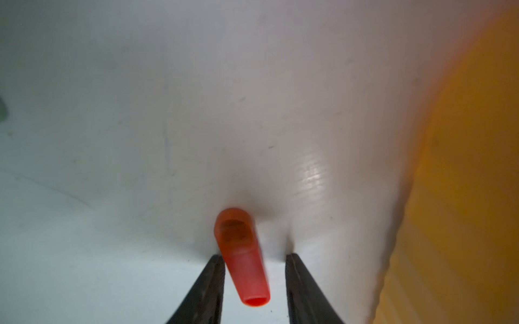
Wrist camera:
In a straight line, how far is the drive @ (241, 257) from the fingertips? Tell me briefly.
Estimated at 0.015 m.
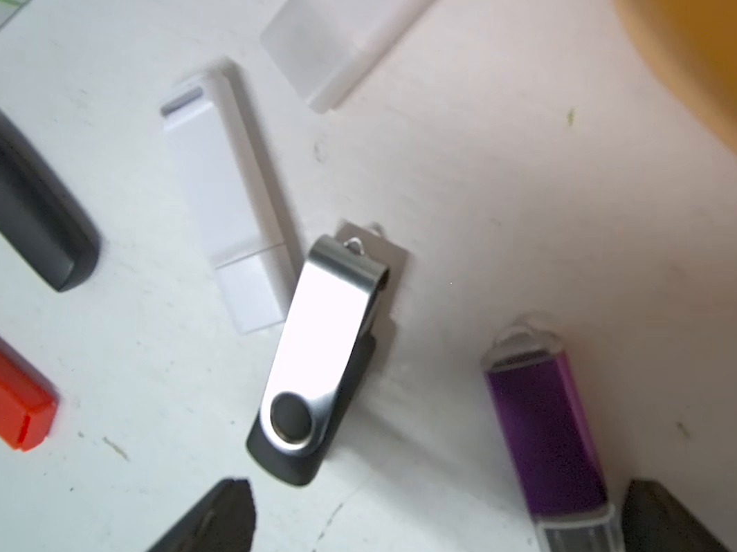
In a straight line, how far is the dark purple drive @ (543, 431) from the fingertips? Tell me briefly.
Estimated at 0.028 m.
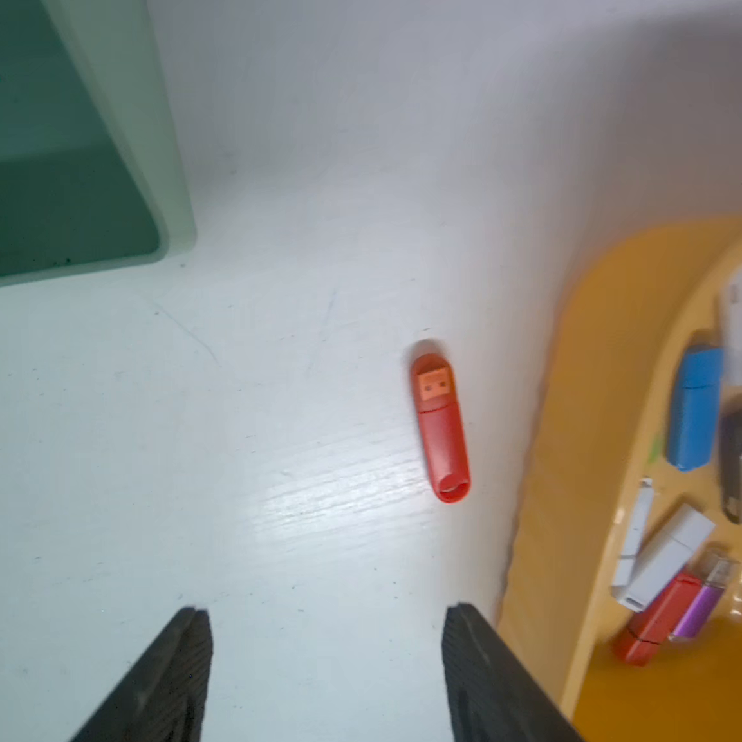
In a straight line, how far is the yellow storage box @ (589, 375) from the fingertips? Tell me briefly.
Estimated at 0.116 m.
